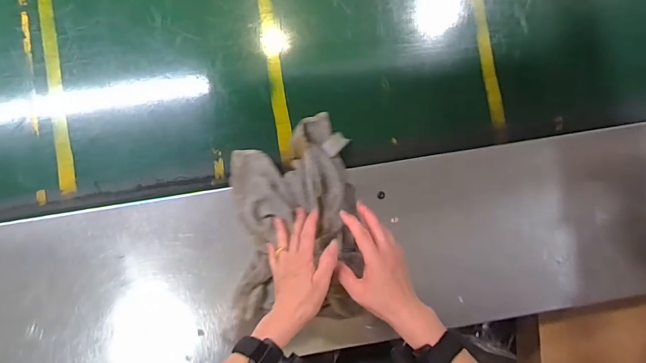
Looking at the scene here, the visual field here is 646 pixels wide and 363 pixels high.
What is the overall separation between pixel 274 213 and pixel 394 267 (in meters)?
0.18

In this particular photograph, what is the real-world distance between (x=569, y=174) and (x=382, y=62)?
33.0cm

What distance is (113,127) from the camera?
614mm

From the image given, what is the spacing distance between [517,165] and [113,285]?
0.64 meters

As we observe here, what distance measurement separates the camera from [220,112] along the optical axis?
631 millimetres

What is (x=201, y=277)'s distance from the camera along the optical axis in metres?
0.59

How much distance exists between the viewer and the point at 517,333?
81.2 centimetres

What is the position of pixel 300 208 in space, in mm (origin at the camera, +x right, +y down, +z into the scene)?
(-34, 39, 573)

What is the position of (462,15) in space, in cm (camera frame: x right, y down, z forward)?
(22.9, -27.4, 66.3)

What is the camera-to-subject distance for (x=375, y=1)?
655 millimetres

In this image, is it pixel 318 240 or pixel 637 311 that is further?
pixel 637 311

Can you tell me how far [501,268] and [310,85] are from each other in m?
0.43

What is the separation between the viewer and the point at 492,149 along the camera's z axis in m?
0.65

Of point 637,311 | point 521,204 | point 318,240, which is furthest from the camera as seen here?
point 637,311

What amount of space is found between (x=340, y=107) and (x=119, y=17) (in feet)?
1.24

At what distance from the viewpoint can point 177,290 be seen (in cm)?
59.6

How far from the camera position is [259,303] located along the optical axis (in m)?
0.58

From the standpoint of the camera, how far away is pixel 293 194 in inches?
23.12

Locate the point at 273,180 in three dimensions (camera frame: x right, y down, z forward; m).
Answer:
(-0.074, -0.001, 0.592)

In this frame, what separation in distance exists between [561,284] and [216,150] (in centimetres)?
56.6

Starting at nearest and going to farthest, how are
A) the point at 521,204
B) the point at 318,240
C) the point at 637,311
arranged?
1. the point at 318,240
2. the point at 521,204
3. the point at 637,311

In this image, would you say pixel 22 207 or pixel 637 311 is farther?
pixel 637 311

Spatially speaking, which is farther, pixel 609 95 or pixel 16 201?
pixel 609 95
